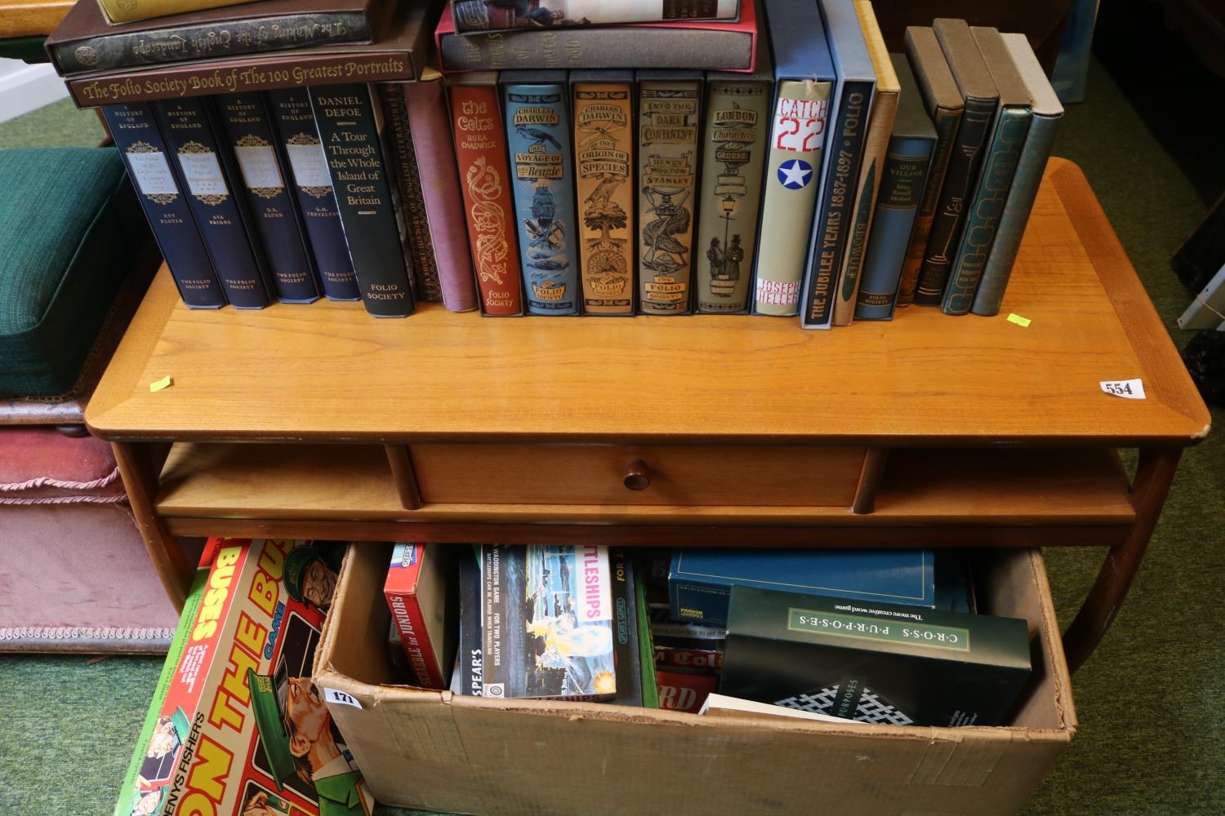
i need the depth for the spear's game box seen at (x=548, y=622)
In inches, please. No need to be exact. 50 in
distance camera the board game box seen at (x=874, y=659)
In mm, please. 1203 mm
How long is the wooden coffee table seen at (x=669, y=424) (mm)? 1037 mm
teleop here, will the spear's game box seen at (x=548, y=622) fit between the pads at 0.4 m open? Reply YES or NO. YES
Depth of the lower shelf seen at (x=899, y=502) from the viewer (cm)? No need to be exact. 122 cm
